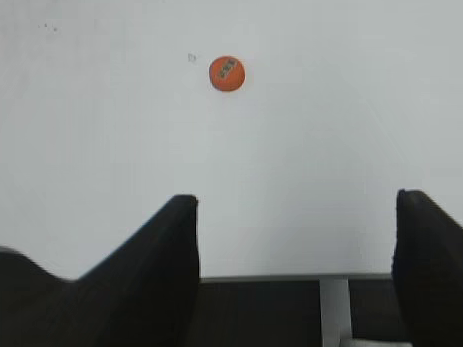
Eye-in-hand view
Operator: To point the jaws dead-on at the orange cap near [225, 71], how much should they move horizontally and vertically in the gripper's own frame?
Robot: left: 0.055 metres and down: 0.050 metres
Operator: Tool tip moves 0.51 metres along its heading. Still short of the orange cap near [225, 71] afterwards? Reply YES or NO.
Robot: NO
